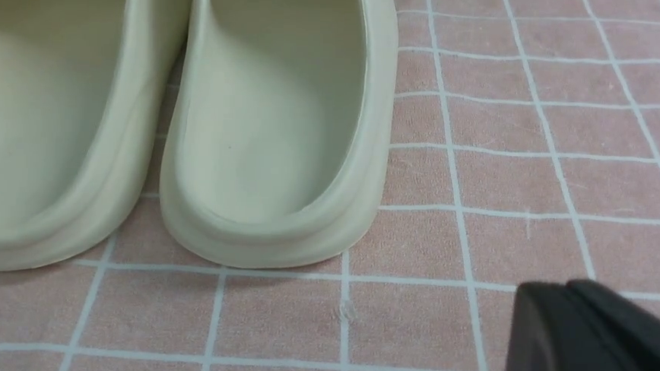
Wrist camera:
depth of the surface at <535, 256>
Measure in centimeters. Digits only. 29.1
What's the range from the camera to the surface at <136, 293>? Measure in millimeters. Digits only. 268
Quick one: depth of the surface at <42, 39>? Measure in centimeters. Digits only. 35.6
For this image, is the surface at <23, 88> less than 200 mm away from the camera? no
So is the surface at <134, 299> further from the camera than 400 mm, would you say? no
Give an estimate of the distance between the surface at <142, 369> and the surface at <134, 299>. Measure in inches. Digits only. 1.2
